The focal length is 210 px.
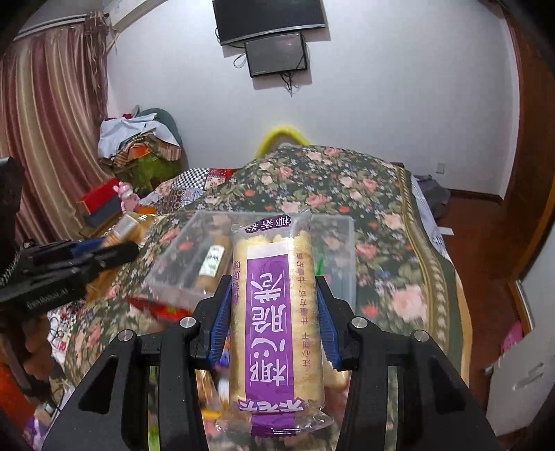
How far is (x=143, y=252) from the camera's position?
479 millimetres

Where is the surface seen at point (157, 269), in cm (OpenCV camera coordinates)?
(-15.5, 5.3, 26.0)

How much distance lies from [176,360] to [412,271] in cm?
32.2

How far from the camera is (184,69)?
4.063ft

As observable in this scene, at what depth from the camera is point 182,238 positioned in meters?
0.312

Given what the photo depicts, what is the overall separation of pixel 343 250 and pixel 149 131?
1.693m

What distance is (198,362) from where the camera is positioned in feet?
0.206

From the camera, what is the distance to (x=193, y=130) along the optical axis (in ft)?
5.173

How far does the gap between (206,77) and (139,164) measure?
836 millimetres

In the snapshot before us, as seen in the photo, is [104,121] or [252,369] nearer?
[252,369]

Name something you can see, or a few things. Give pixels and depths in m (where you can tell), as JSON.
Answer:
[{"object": "bin", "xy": [347, 243], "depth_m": 0.261}, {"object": "purple-labelled snack pack", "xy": [273, 312], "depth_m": 0.089}, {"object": "smaller monitor", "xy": [277, 56], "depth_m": 1.040}, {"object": "dark curved screen", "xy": [267, 20]}]

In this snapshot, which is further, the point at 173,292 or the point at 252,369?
the point at 173,292

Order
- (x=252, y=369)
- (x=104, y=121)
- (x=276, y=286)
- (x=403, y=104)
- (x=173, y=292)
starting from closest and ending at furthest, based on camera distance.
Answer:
(x=252, y=369), (x=276, y=286), (x=173, y=292), (x=403, y=104), (x=104, y=121)

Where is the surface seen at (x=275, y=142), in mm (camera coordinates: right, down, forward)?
(27, -655, 1498)

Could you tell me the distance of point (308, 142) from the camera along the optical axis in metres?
1.461

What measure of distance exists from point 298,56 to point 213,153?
104.1 centimetres

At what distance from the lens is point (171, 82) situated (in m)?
1.321

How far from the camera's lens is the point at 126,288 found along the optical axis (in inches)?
14.64
